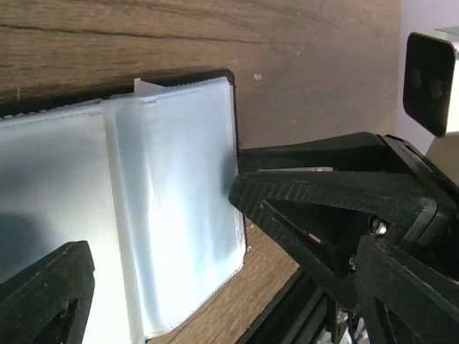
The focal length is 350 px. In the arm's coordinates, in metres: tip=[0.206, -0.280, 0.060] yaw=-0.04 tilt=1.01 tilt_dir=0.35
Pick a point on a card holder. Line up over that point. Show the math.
Card holder: pixel (128, 174)
Where the gripper would land: (118, 227)
Error right in the image ~ 0.004 m
Error up in the image ~ 0.018 m
Image right, in the arm's axes = (cos(yaw), sin(yaw)) = (cos(-0.04), sin(-0.04)) = (0.999, -0.040)
Image up, in the arm's axes = (-sin(yaw), cos(yaw)) = (0.040, 0.999)
Move = error right * image right + error up * image up = 0.004 * (0.999, -0.040) + 0.018 * (0.040, 0.999) = (0.005, 0.018) m
Target = tip + move = (0.206, -0.280) + (0.005, 0.018) = (0.211, -0.262) m
Distance to move = sqrt(0.005**2 + 0.018**2) = 0.019 m
Lined up to begin with (within 0.02 m)? 0.019 < 0.02, so yes
